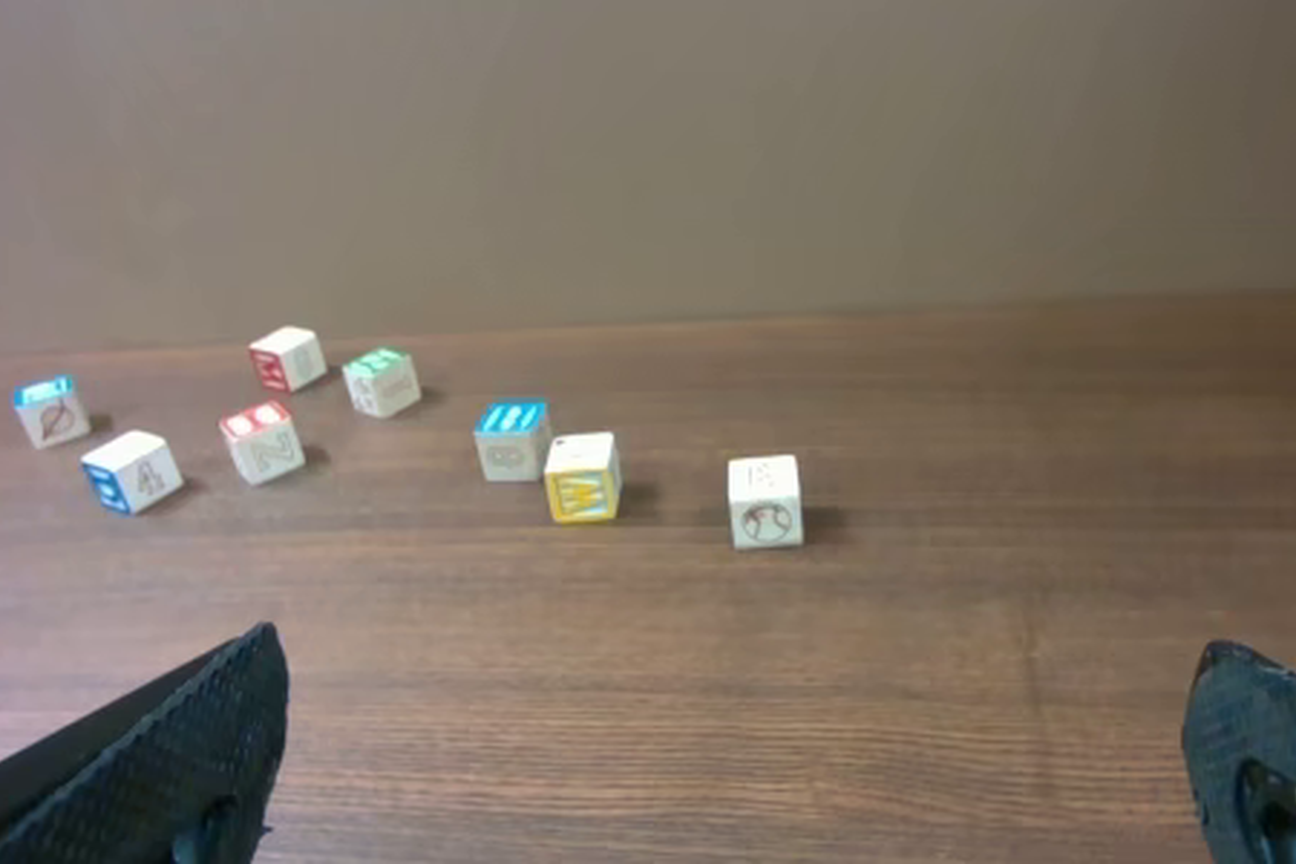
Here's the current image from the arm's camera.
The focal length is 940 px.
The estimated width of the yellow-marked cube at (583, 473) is 3.5 cm.
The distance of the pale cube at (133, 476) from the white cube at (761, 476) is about 33.4 cm.
